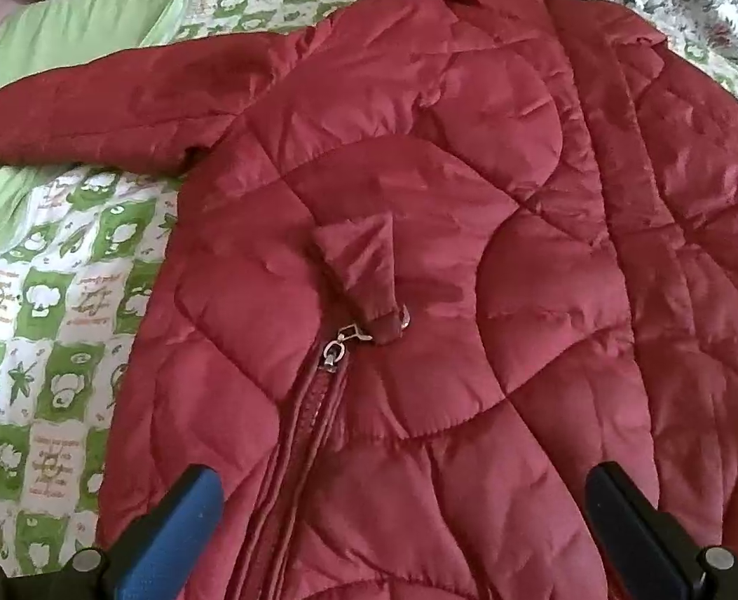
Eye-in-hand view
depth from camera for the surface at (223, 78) It's roughly 24.2 centimeters from the lens.
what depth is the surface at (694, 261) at Around 20.5 centimeters.
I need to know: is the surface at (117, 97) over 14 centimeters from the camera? yep
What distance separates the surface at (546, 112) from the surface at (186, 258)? About 22.3 centimeters, straight-line.
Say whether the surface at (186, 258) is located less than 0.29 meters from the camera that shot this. yep
